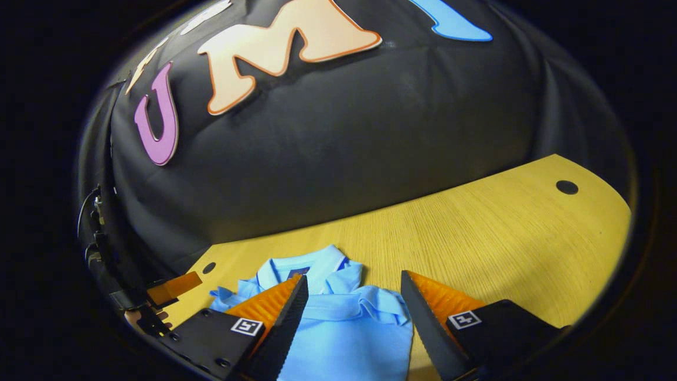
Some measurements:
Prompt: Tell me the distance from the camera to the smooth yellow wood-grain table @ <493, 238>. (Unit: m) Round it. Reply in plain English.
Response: The image puts the smooth yellow wood-grain table @ <493, 238> at a depth of 0.18 m.

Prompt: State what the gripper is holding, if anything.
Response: The gripper isn't holding anything; its jaws are open above the shirt.

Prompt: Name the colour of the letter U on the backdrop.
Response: Purple

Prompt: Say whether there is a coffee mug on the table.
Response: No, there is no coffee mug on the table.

